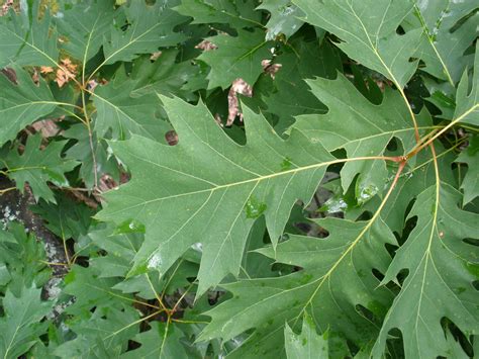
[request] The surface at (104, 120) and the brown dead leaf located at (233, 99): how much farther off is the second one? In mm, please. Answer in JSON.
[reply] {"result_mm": 203}
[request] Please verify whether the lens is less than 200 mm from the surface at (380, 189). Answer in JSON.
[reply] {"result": false}
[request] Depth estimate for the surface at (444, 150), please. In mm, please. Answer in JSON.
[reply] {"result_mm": 447}
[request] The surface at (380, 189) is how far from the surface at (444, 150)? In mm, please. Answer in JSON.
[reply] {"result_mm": 47}
